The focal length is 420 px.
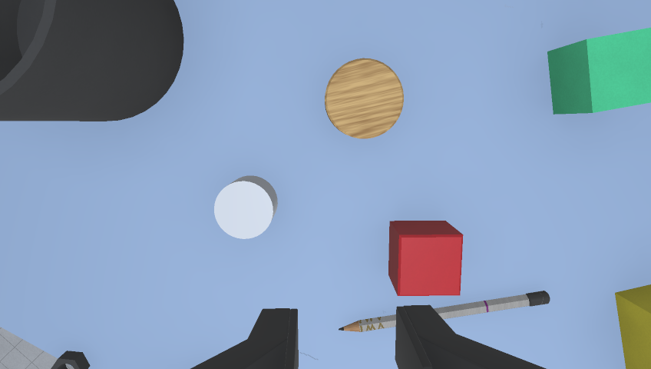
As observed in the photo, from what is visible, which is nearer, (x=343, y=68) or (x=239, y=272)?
(x=343, y=68)

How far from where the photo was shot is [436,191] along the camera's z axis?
23.3 cm

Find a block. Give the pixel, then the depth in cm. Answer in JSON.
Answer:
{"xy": [424, 258], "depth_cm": 20.6}

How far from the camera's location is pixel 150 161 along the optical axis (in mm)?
229

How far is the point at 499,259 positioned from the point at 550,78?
103 mm

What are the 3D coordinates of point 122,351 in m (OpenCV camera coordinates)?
(-0.119, 0.098, 0.245)

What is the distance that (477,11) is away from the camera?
21.9 cm

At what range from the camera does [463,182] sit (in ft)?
0.76

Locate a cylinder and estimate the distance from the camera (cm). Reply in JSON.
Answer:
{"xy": [246, 207], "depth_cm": 21.0}

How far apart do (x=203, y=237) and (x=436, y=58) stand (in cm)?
16.0

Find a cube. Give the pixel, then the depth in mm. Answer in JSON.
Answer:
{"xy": [601, 73], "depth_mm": 191}

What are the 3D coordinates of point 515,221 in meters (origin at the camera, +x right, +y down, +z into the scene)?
(0.107, 0.021, 0.236)

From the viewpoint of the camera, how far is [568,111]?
21.3cm

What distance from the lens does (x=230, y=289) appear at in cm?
24.0

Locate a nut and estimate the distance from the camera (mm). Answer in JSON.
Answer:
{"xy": [72, 360], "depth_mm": 236}

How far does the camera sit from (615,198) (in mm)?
234

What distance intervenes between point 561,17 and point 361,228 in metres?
0.15

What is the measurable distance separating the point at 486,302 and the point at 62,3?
235 millimetres

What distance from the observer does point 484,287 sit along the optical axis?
0.24 meters

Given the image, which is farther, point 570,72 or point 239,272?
point 239,272

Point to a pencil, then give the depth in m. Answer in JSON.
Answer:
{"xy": [457, 310], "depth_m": 0.236}
